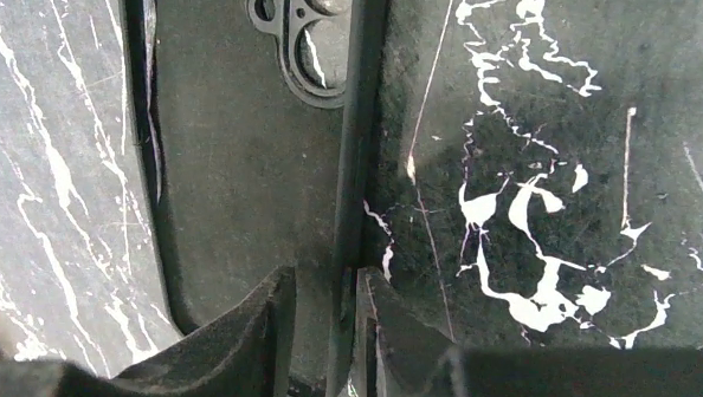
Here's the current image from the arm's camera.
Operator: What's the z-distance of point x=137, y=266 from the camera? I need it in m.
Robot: Approximately 0.210 meters.
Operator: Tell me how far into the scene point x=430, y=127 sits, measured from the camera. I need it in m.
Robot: Approximately 0.123 meters.
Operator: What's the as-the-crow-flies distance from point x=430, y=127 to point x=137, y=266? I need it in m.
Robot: Approximately 0.145 meters.
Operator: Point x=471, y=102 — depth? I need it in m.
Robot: Approximately 0.115 meters.
